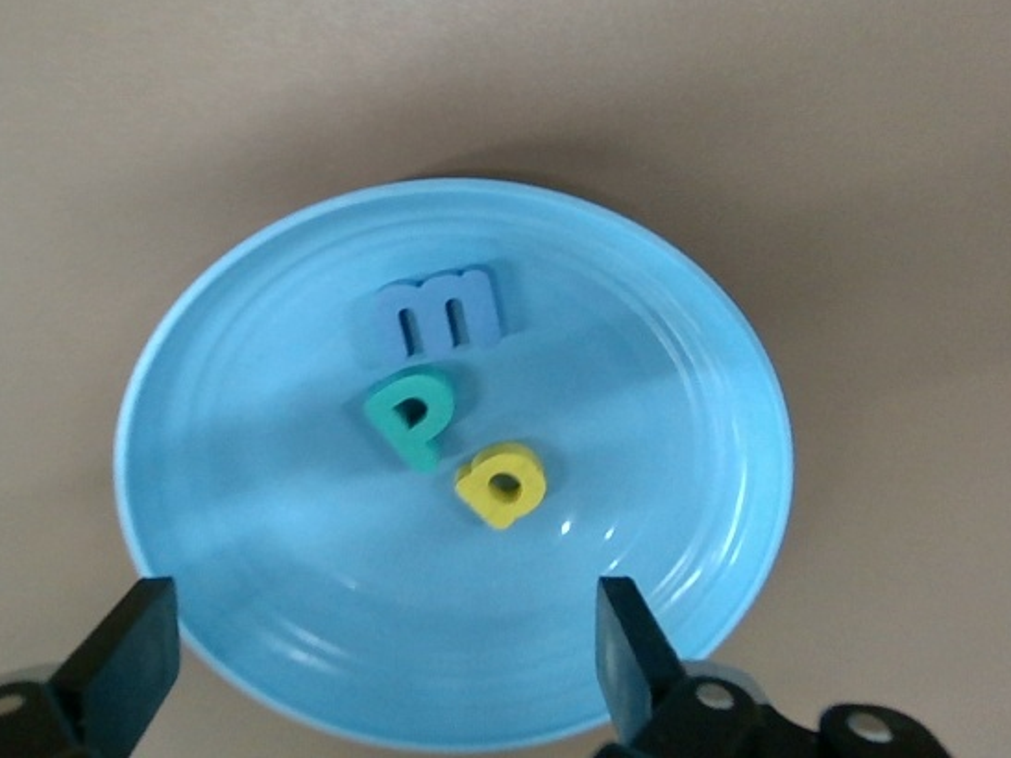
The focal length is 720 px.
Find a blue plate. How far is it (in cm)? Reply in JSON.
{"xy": [207, 518], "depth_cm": 22.4}
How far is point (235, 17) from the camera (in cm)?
18.5
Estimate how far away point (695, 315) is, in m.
0.190
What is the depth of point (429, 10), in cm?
18.3
